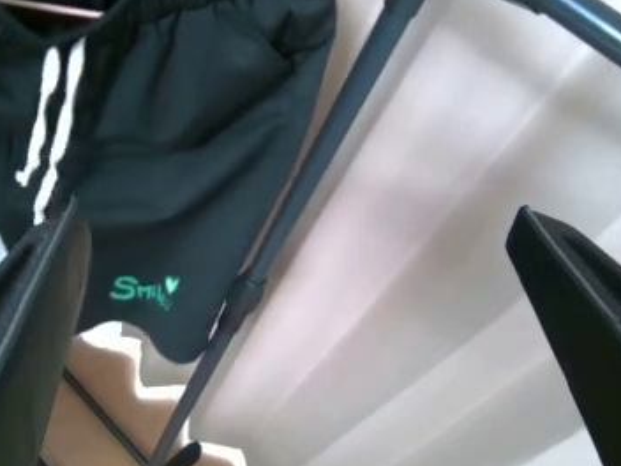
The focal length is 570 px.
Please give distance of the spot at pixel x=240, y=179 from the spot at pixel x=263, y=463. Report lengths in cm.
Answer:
approx. 82.1 cm
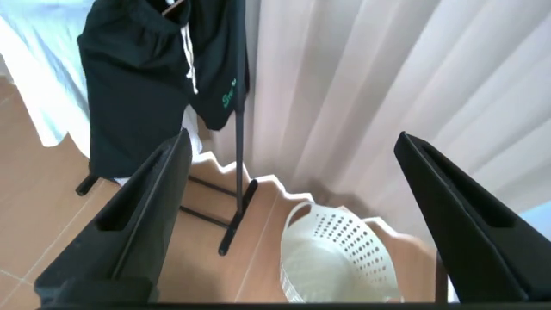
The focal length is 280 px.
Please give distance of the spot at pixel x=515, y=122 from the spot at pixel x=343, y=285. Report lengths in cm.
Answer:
approx. 88.4 cm
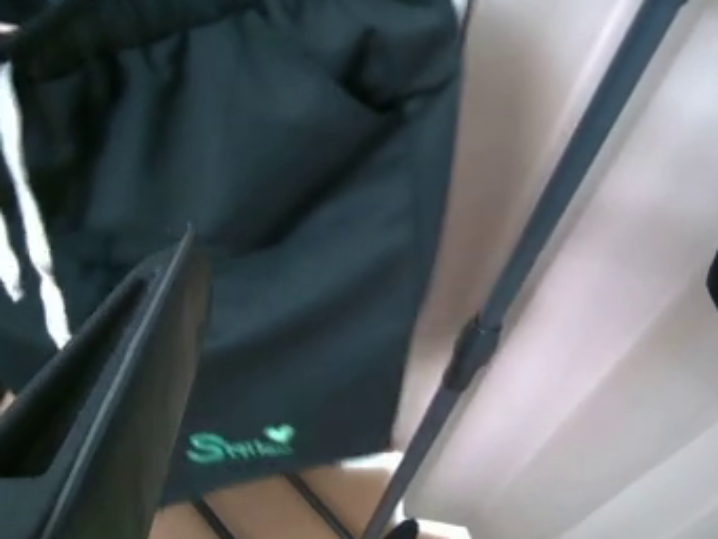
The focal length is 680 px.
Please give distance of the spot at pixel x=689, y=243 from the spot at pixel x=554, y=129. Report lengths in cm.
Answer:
approx. 18.2 cm
